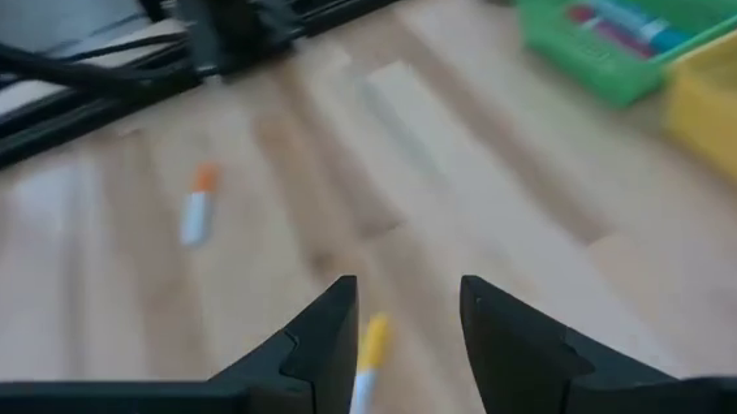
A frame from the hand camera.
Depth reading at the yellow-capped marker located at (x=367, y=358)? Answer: approximately 26.9 cm
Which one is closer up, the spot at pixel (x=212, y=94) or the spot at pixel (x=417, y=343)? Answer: the spot at pixel (x=417, y=343)
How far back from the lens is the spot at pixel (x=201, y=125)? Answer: approximately 44.6 cm
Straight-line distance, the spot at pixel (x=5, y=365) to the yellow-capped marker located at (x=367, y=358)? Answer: approximately 28.4 cm
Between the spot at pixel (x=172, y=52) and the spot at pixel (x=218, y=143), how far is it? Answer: approximately 15.6 cm
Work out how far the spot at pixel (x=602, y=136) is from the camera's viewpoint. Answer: approximately 35.0 cm
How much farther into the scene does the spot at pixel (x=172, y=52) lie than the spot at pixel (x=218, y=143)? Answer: approximately 6.9 cm
